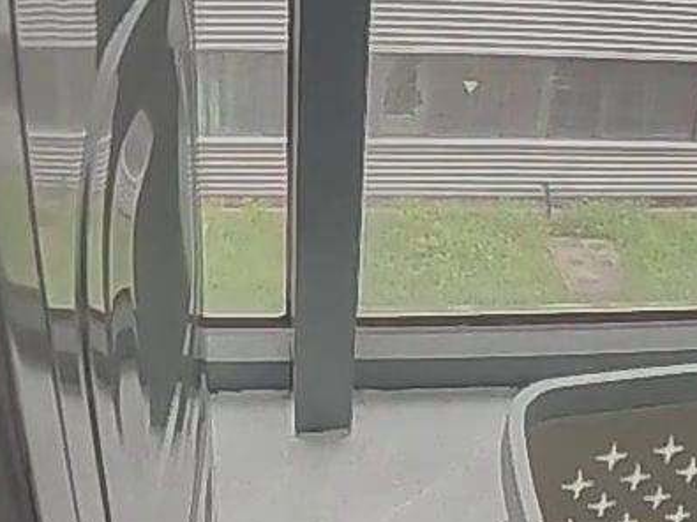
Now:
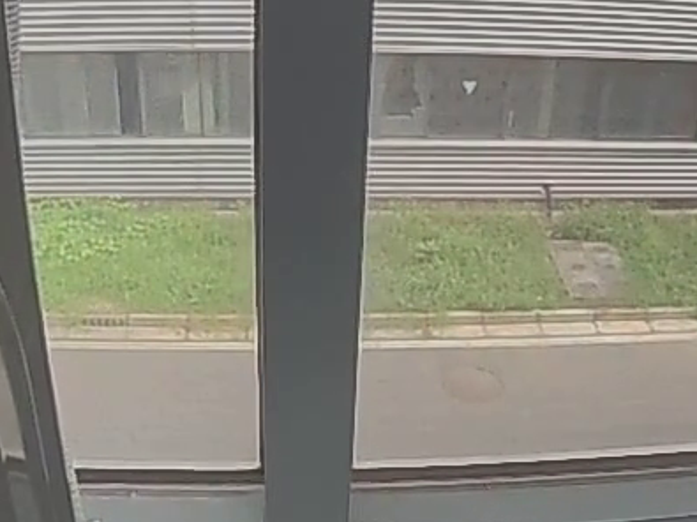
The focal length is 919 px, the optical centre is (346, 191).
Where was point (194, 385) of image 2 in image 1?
[239, 239]
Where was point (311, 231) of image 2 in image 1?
[332, 95]
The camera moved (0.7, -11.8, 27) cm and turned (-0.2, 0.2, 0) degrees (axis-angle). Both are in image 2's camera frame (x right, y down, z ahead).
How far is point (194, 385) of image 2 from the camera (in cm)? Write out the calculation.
Same point in image 1: (239, 239)
Lens distortion: small
Corrected for the turn = (239, 239) rotated by (0.2, -0.2, 0) degrees = (236, 236)
Parallax in y = 236 − 385 = -149 px
Pixels from centre = 236 − 191 = 45 px
Depth = (focal length × move down − pixels from centre × move ahead) ÷ parallax = (919 × (-11.8) − 45 × 27) ÷ (-149) = (-10844.2 − 1215) ÷ (-149) = -12059.2 ÷ (-149) = 80.9 cm
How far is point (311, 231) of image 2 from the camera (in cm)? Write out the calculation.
Same point in image 1: (332, 95)
Lens distortion: small
Corrected for the turn = (332, 95) rotated by (0.2, -0.2, 0) degrees = (329, 92)
Parallax in y = 92 − 231 = -139 px
Pixels from centre = 92 − 191 = -99 px
Depth = (focal length × move down − pixels from centre × move ahead) ÷ parallax = (919 × (-11.8) − (-99) × 27) ÷ (-139) = (-10844.2 − (-2673)) ÷ (-139) = -8171.2 ÷ (-139) = 58.8 cm
